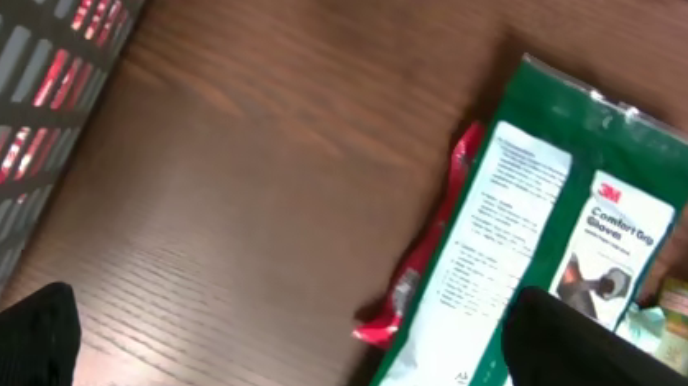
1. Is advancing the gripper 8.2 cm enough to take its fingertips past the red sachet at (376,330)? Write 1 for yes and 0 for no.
0
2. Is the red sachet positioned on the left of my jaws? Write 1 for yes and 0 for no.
0
